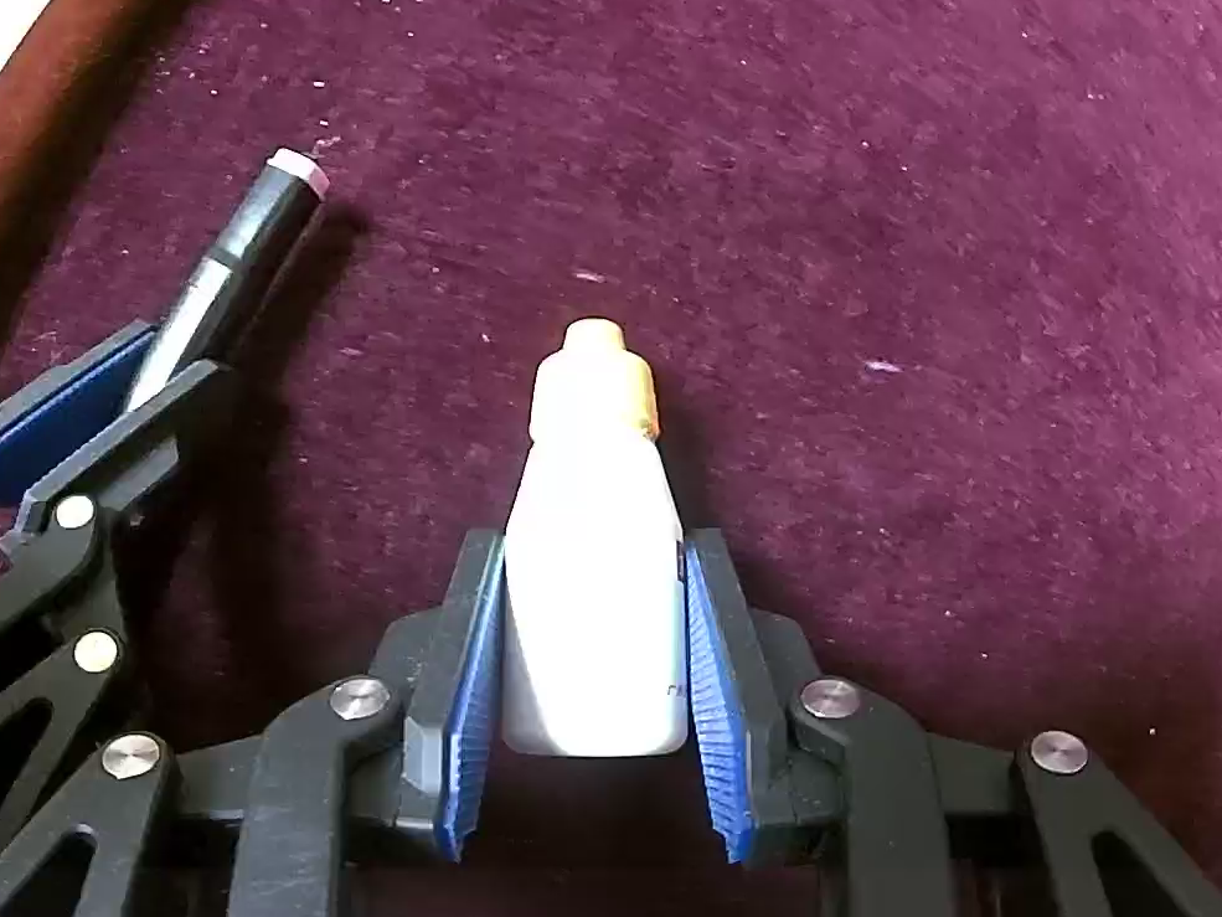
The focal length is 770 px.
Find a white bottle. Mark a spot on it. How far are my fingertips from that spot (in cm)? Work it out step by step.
Where the fingertips would meet: pixel (596, 575), depth ≈ 12.9 cm
White bottle: pixel (596, 671), depth ≈ 9.9 cm
Ahead = object depth − fingertip depth = 9.9 − 12.9 = -3.0 cm
Right of the fingertips ≈ 0.0 cm
Down from the fingertips ≈ 0.5 cm
Straight-line distance = √(ahead² + right² + down²) = √((-3.0)² + 0.0² + 0.5²) = 3.0 cm
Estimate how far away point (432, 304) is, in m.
0.161
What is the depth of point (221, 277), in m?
0.146
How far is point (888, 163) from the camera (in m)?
0.157
